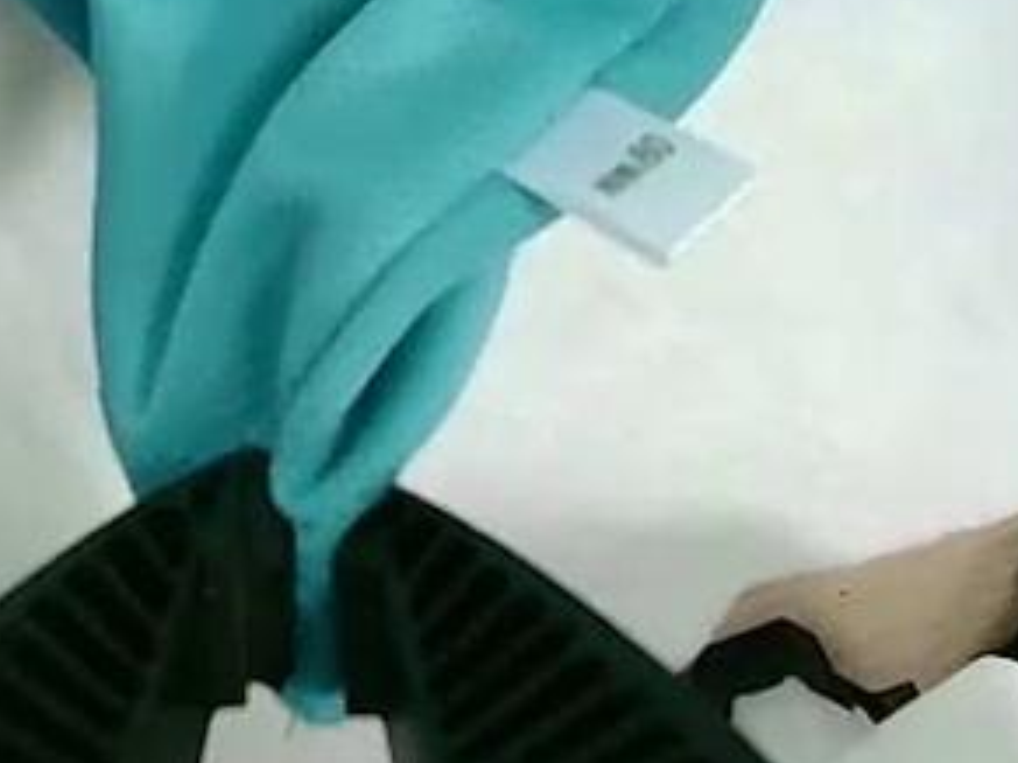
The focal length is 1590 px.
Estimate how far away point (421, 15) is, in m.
0.14
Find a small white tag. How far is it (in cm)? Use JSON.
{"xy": [613, 166], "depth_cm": 13.6}
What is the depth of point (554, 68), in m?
0.14
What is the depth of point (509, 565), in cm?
11.7
